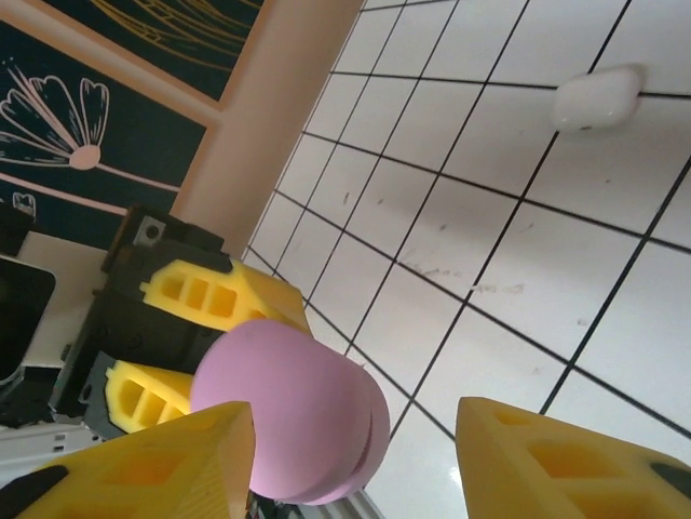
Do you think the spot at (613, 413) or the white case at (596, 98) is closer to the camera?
The spot at (613, 413).
